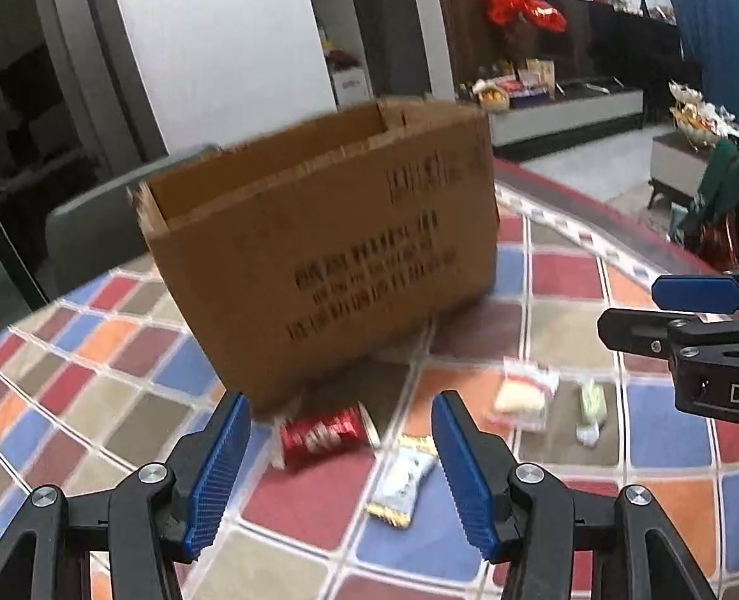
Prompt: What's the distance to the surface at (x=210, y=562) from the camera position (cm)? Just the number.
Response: 18.0

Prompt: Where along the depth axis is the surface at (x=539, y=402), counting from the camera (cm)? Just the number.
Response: 22.6

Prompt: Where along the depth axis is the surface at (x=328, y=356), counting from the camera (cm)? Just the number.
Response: 26.6

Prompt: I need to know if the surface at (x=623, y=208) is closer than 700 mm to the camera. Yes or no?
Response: No

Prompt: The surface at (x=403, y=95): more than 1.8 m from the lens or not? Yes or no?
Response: Yes

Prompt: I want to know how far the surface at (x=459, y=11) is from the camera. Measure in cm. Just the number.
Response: 189.9

